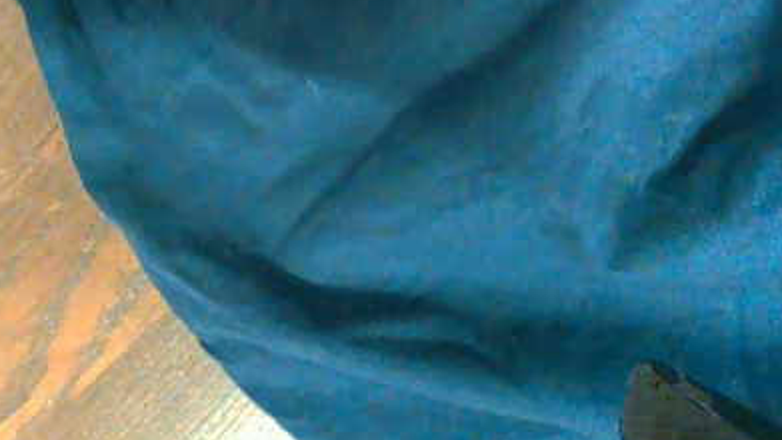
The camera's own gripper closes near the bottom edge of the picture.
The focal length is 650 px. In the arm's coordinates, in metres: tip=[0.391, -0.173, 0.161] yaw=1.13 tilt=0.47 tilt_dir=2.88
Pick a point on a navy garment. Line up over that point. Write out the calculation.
Navy garment: at (497, 75)
Spot straight below the gripper: (332, 300)
Offset right in the picture: about 0.048 m
Offset up in the picture: about 0.068 m
Picture right, in the arm's axes = (cos(yaw), sin(yaw)) = (cos(1.13), sin(1.13)) = (0.427, 0.904)
Picture up, in the arm's axes = (-sin(yaw), cos(yaw)) = (-0.904, 0.427)
Move = offset right * picture right + offset up * picture up = 0.048 * (0.427, 0.904) + 0.068 * (-0.904, 0.427) = (-0.041, 0.072) m
Target = tip + move = (0.391, -0.173) + (-0.041, 0.072) = (0.350, -0.101) m
Length of the move = sqrt((-0.041)^2 + 0.072^2) = 0.083 m
Lined up before moving (within 0.02 m)? 0.083 >= 0.02, so no
